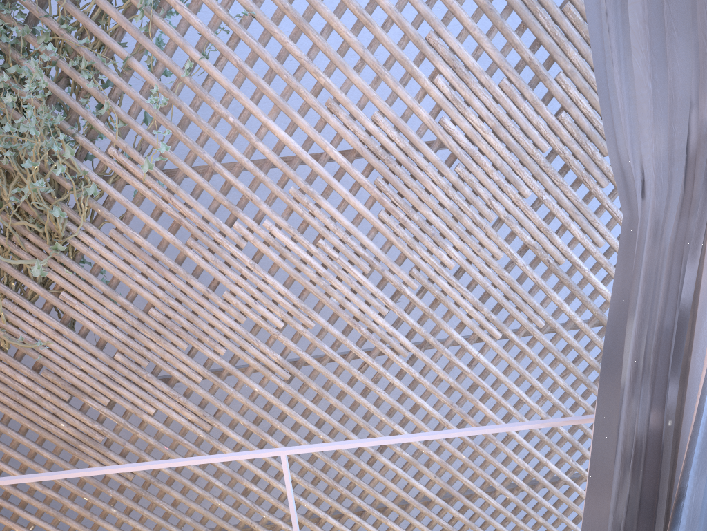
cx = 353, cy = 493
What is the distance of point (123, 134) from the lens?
210cm

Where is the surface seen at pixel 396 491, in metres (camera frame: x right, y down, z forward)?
(0.21, -0.01, 2.74)

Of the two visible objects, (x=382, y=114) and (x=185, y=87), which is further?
(x=185, y=87)

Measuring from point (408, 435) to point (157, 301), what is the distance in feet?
5.78

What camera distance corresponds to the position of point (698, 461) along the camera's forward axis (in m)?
0.76

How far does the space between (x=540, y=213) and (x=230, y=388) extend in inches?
88.2

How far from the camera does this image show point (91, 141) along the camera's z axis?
2.10 metres

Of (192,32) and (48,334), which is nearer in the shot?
(48,334)

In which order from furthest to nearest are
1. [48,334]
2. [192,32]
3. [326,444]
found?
[192,32] > [48,334] > [326,444]

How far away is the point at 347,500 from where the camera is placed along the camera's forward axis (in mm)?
4137

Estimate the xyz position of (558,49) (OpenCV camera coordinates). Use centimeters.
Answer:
(76, -165, 211)

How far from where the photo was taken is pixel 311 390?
3802 mm

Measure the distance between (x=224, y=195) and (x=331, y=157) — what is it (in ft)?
1.45

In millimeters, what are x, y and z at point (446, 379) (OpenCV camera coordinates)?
(418, -516, 2554)

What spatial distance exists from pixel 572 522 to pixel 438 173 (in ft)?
5.79

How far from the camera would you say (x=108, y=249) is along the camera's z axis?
2206 millimetres

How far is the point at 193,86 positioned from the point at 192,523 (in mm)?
1726

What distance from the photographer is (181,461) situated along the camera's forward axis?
913 millimetres

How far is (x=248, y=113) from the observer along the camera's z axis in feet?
6.95

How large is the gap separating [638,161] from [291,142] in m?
1.81

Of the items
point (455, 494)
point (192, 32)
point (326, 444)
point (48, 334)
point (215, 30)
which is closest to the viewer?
point (326, 444)

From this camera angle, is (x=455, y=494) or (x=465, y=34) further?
(x=455, y=494)

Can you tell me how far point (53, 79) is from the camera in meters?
2.04
